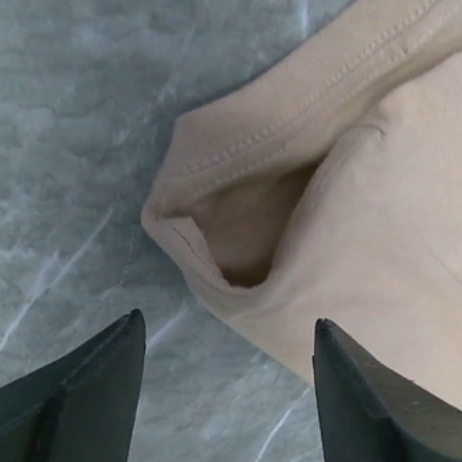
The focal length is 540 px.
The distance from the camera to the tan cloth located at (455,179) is 21.9cm.
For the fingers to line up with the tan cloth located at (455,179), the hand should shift 8.8cm to the right.
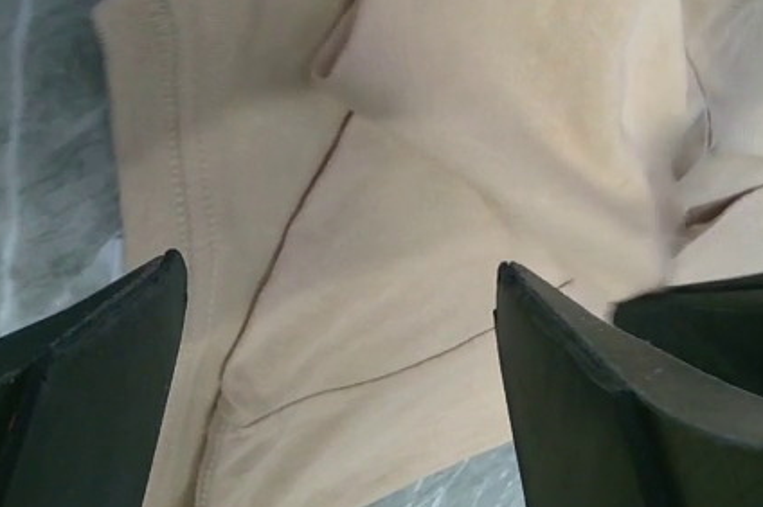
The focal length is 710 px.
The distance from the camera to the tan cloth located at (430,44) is 19.9cm.
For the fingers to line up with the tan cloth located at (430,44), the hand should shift 2.3cm to the right.
